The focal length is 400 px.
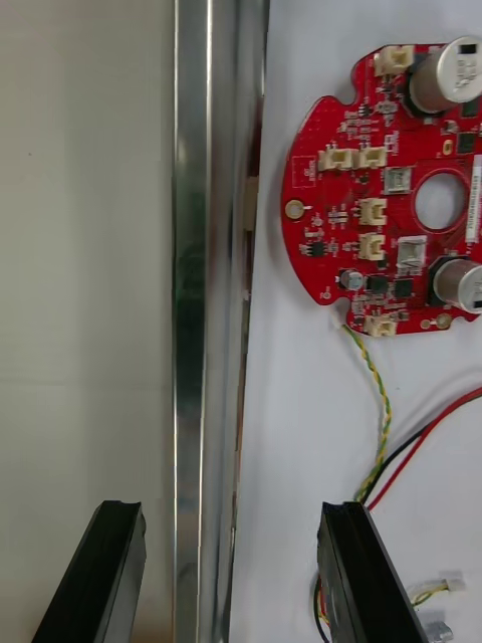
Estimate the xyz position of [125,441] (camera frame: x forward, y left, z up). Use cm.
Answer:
(17.5, 4.8, -5.3)

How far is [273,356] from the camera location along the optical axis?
0.155 meters

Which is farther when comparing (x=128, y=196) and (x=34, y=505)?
(x=34, y=505)

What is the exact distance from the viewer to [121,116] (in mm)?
136

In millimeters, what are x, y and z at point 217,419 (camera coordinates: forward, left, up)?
(146, 6, -36)

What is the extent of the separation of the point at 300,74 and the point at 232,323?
8.4 cm

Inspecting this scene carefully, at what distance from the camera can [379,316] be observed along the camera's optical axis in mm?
138

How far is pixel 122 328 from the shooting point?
0.159 m

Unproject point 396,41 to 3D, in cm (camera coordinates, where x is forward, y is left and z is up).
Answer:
(12.2, -5.1, 8.7)

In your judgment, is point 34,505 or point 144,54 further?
point 34,505

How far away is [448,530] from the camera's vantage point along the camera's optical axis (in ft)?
0.571

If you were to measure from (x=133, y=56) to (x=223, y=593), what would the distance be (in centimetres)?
22.2

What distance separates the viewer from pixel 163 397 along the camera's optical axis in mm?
167

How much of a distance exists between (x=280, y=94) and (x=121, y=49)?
0.181ft

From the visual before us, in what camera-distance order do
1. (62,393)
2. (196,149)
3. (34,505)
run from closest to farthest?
(196,149) < (62,393) < (34,505)

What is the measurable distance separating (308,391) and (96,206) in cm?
10.8

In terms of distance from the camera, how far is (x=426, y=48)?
0.113 m

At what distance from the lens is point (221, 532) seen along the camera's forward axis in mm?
169

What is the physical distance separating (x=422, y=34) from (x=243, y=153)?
0.214 feet

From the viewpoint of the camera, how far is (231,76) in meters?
0.115

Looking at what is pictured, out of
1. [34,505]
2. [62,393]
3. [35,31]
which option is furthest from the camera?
[34,505]

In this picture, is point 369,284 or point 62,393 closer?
point 369,284

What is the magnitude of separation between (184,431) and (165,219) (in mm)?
76
